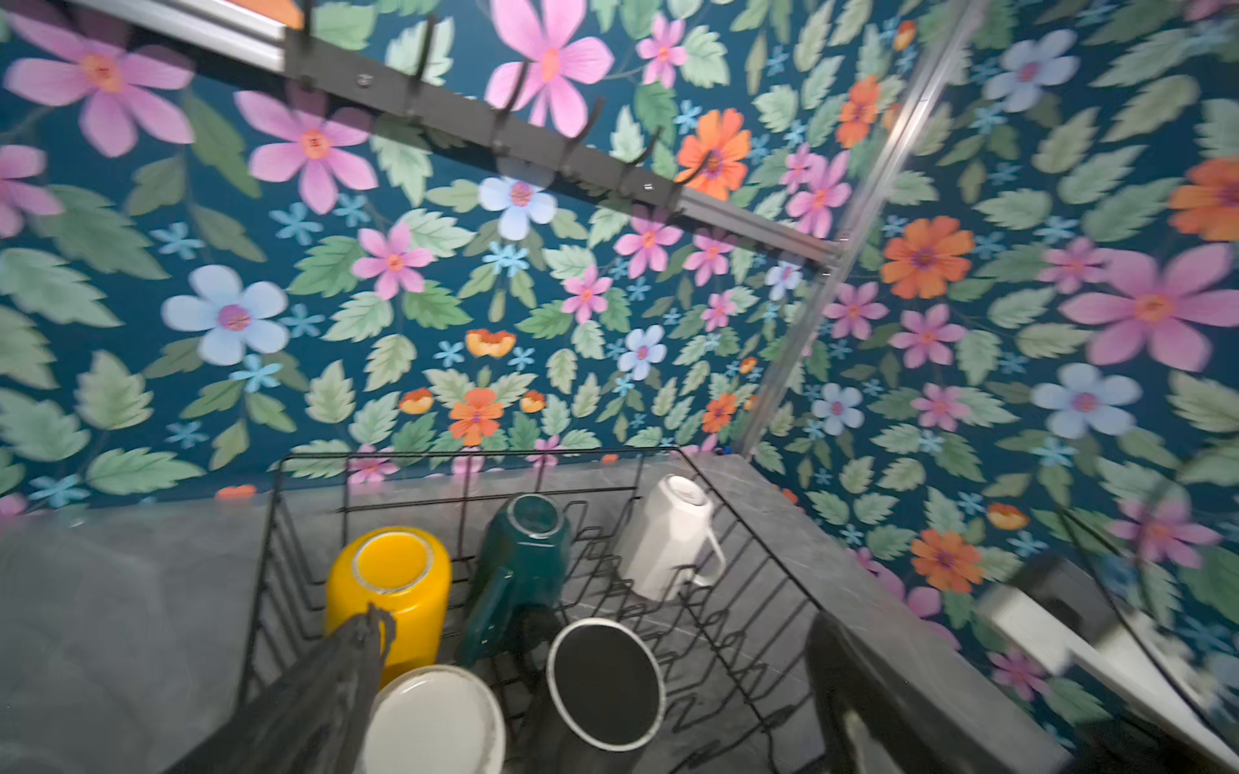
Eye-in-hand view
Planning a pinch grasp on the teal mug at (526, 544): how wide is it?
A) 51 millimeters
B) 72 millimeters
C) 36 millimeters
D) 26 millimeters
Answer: B
